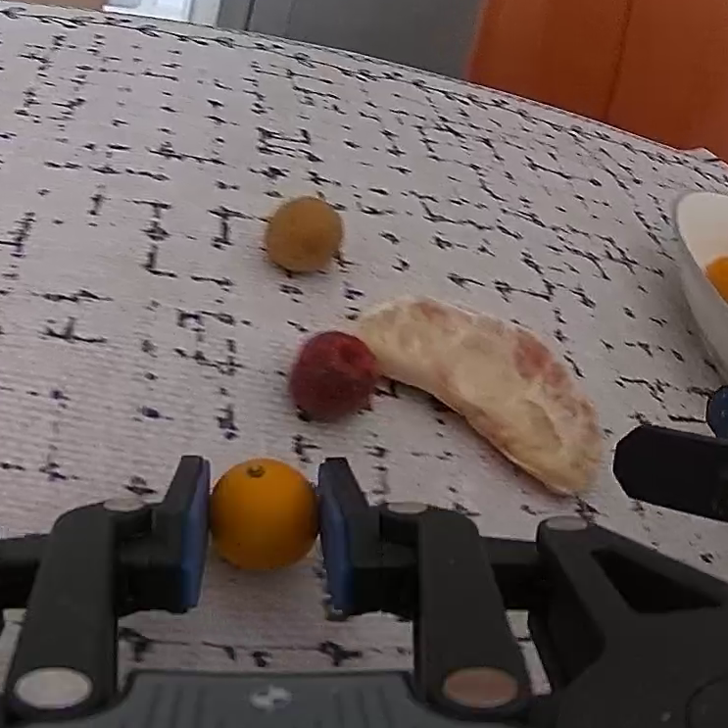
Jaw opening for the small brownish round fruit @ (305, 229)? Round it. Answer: Around 3 centimeters, I'd say.
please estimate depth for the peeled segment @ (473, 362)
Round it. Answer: Depth: 22 centimeters.
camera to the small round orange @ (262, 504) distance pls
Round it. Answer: 13 centimeters from the camera.
